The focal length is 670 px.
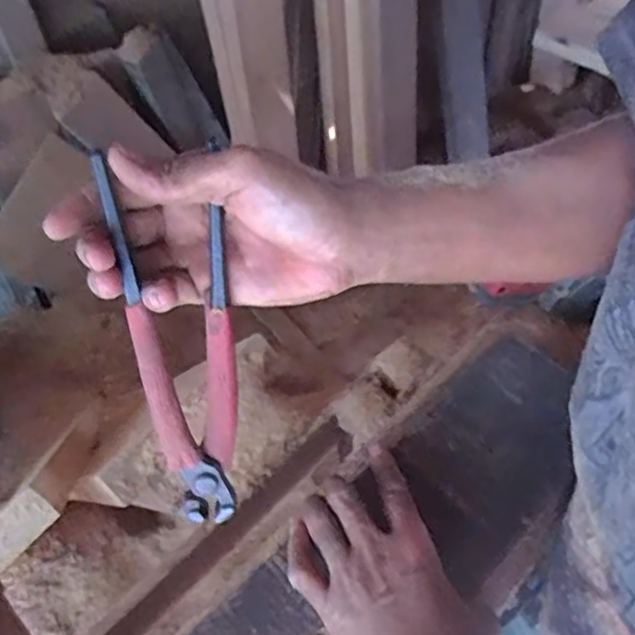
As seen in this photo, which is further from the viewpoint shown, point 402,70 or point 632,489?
point 402,70

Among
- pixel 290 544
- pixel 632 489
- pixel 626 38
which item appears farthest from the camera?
pixel 290 544

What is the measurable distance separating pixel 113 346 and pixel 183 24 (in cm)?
57.7

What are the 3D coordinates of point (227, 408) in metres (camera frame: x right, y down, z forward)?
(-0.052, 0.053, 0.390)

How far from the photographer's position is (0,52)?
43.81 inches

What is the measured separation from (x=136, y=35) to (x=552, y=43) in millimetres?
674

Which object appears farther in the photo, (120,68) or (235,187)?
(120,68)

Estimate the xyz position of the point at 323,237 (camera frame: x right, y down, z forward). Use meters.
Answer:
(0.003, -0.041, 0.344)

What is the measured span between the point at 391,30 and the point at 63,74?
542 mm

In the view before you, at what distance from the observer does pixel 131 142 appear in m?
1.263

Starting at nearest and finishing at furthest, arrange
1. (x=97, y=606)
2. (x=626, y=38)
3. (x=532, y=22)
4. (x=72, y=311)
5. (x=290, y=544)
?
1. (x=626, y=38)
2. (x=290, y=544)
3. (x=97, y=606)
4. (x=72, y=311)
5. (x=532, y=22)

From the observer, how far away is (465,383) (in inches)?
20.77

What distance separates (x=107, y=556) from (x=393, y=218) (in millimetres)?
881

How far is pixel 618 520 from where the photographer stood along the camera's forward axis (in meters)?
0.318

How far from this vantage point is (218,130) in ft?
4.654

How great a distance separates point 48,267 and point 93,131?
0.273 metres

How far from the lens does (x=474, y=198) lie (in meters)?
0.379

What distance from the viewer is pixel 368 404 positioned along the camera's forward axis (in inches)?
23.59

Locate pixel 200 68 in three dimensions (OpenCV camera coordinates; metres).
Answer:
(-0.222, -0.471, 1.270)

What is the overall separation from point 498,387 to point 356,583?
0.204m

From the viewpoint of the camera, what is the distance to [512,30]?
1703mm

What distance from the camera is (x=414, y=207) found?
0.366 m
